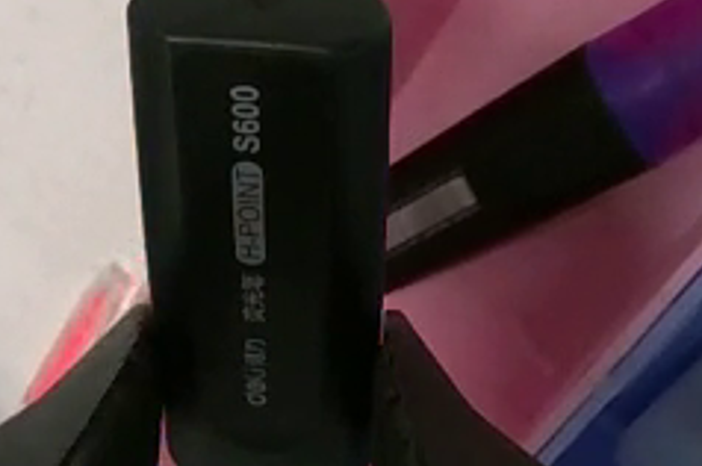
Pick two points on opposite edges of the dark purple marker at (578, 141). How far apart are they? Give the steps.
Physical span ≈ 2.6 cm
Opposite edges: (541, 75), (606, 191)
Span in the image = √((606 − 541)² + (191 − 75)²) = 133 px
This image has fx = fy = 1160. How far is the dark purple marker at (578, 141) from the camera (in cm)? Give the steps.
Depth = focal length × physical span ÷ span in the image = 1160 × 2.6 ÷ 133 = 22.7 cm
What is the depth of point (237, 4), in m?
0.119
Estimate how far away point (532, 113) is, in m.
0.229
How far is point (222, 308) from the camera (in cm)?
13.2
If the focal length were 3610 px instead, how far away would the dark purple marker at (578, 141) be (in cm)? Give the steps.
Depth = focal length × physical span ÷ span in the image = 3610 × 2.6 ÷ 133 = 70.6 cm
